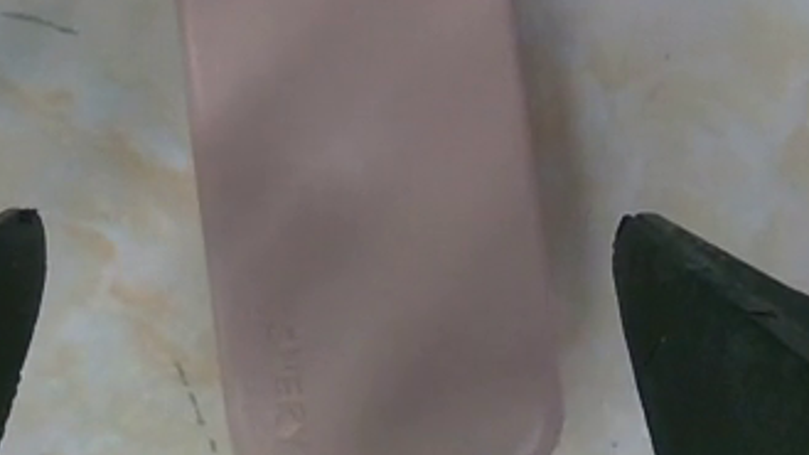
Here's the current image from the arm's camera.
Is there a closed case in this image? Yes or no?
yes
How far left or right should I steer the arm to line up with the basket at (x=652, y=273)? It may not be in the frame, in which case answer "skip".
skip
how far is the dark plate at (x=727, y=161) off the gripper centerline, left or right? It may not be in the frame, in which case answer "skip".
skip
